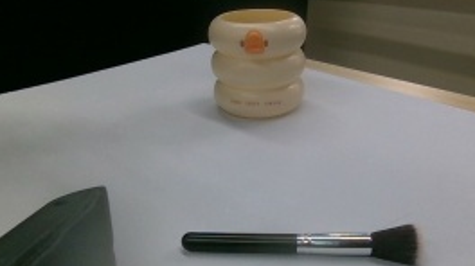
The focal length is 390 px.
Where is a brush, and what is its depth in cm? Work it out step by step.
Location: (389, 243)
Edge pixels: (182, 245), (416, 245)
Apparent size = 416 - 182 = 234 px
Real size ≈ 14.4 cm
Depth = focal length × real size / apparent size = 390 × 14.4 / 234 = 24.0 cm
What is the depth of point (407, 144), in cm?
36.5
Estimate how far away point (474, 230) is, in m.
0.261
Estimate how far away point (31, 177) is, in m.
0.337
